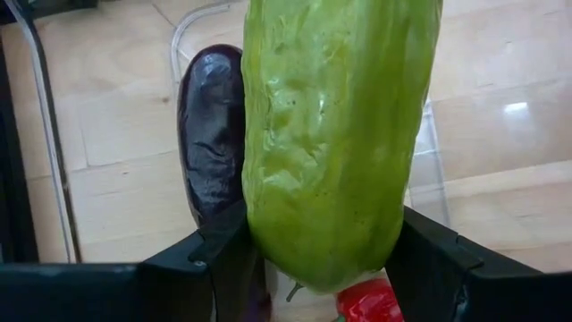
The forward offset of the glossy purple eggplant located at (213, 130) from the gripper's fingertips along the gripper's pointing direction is 1.5 inches.
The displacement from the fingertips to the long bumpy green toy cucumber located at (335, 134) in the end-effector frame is 0.0 inches to the right, 1.5 inches up and 1.2 inches back.
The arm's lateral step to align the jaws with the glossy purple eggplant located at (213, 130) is 1.8 inches to the left.
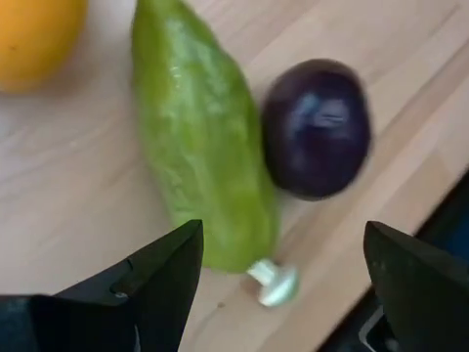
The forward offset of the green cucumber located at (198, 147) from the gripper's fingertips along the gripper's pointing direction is 1.0 inches.
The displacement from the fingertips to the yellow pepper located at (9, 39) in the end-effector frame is 2.8 inches to the left, 2.4 inches up and 0.3 inches back.
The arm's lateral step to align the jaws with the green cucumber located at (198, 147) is 1.1 inches to the left.
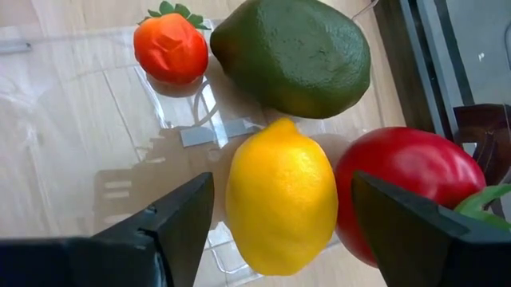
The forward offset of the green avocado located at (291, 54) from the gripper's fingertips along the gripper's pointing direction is 0.6 inches.
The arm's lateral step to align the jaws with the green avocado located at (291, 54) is 0.2 inches to the right.
